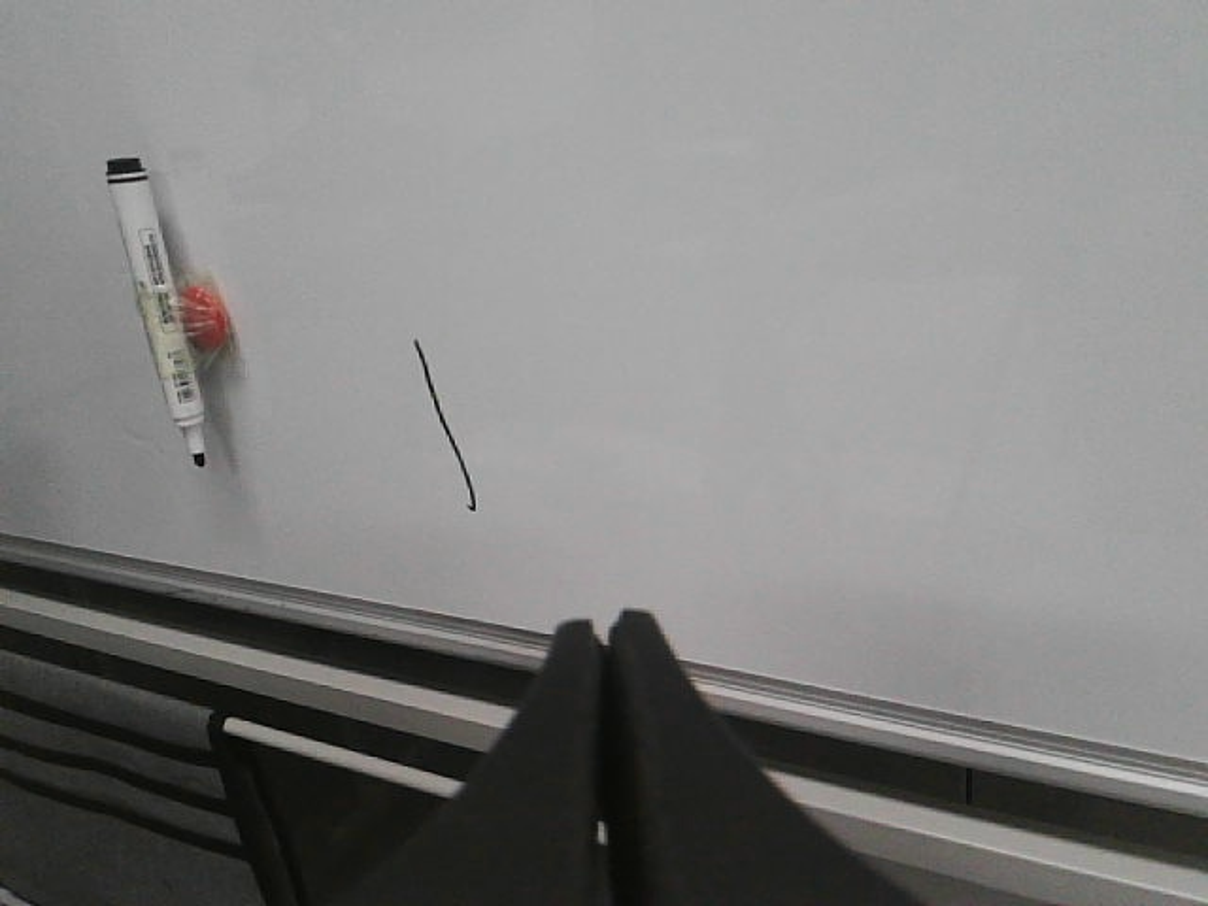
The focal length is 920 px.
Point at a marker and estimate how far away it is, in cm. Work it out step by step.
Location: (127, 174)
Opposite edges: (122, 158), (198, 464)
Apparent size = sqrt((198 - 122)^2 + (464 - 158)^2) = 315 px
Real size ≈ 13.5 cm
Distance from the camera = focal length * real size / apparent size = 920 * 13.5 / 315 = 39.4 cm
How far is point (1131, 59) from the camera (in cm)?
23.6
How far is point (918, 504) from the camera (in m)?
0.307
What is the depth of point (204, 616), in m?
0.534
